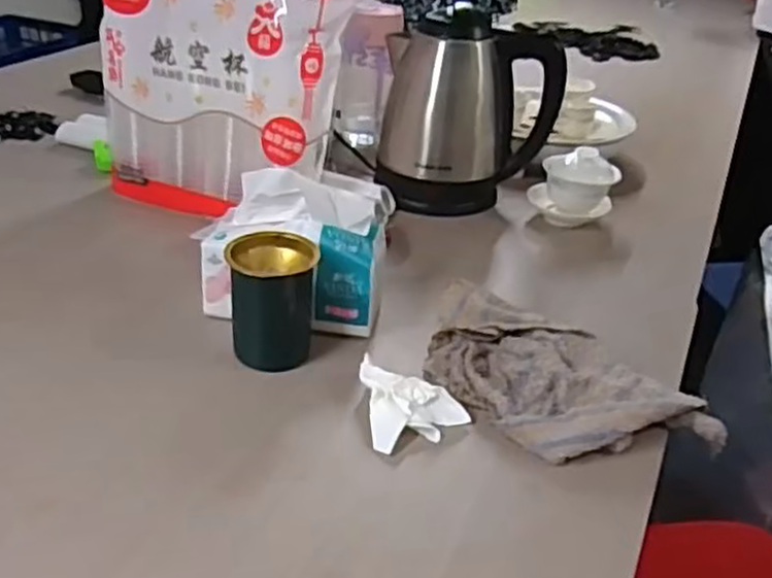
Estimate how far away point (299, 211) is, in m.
0.644
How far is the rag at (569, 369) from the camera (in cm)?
60.5
